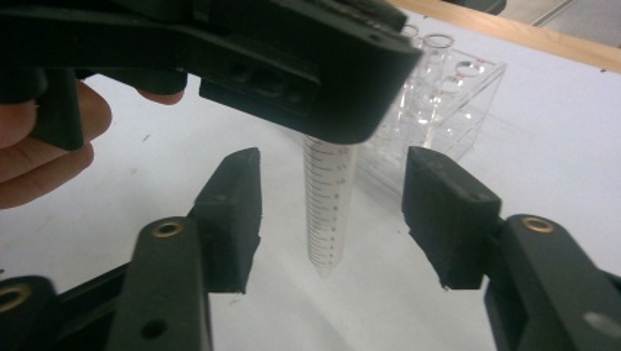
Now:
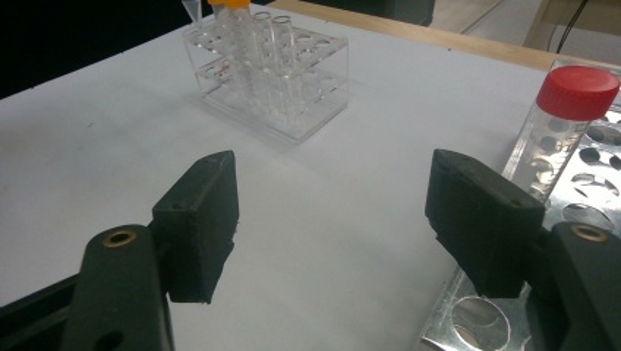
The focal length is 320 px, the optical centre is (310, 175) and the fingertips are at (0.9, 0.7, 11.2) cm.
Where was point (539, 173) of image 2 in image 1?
out of view
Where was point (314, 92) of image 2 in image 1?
[444, 133]
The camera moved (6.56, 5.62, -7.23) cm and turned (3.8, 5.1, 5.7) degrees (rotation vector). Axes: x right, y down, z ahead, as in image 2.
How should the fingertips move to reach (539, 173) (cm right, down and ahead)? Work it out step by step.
In image 1: out of view, so can't triangulate
Depth by eye ≈ 13.1 cm
Right of the camera = (x - centre x) × depth / focal length = (539 - 310) × 13.1 / 320 = 9.4 cm
Down from the camera = (y - centre y) × depth / focal length = (173 - 175) × 13.1 / 320 = -0.1 cm
From the fingertips = (right, down, depth) - fingertips = (9.4, -0.1, 13.1) - (0.9, 0.7, 11.2) = (8.5, -0.8, 1.9) cm
Between the fingers? no
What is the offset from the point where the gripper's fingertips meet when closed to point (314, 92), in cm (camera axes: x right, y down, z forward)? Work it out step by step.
In image 1: (444, 133)
Lens distortion: small
With the camera's turn undone = (444, 133) rotated by (-3.8, -5.1, -5.7) degrees = (407, 144)
Shift in x = 407 - 314 = 93 px
Pixels from centre = 407 - 310 = 97 px
Depth = (focal length × move right - pixels from centre × move ahead) / shift = (320 × 6.56 - 97 × (-7.23)) / 93 = (2099.2 - (-701.31)) / 93 = 2800.51 / 93 = 30.1 cm
Right of the camera = (x - centre x) × depth / focal length = (314 - 310) × 30.1 / 320 = 0.4 cm
Down from the camera = (y - centre y) × depth / focal length = (92 - 175) × 30.1 / 320 = -7.8 cm
From the fingertips = (right, down, depth) - fingertips = (0.4, -7.8, 30.1) - (0.9, 0.7, 11.2) = (-0.5, -8.5, 18.9) cm
Between the fingers? no
